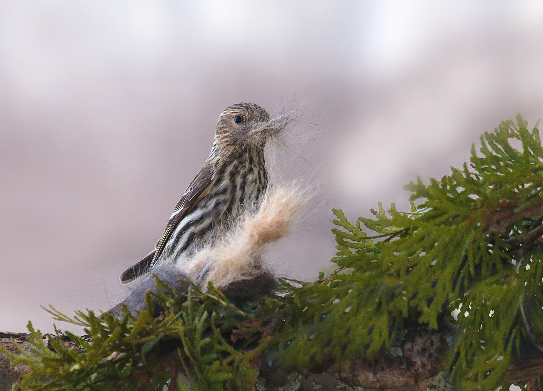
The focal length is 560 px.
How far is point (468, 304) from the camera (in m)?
0.234
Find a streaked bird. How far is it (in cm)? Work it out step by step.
Pixel: (218, 184)
Endpoints: (126, 282), (268, 114)
Span in the image = √((268 - 126)² + (282 - 114)²) = 220 px
Real span ≈ 12.6 cm
Depth = focal length · real span / span in the image = 560 · 12.6 / 220 = 32.1 cm
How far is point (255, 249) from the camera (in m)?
0.244
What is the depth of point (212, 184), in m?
0.318
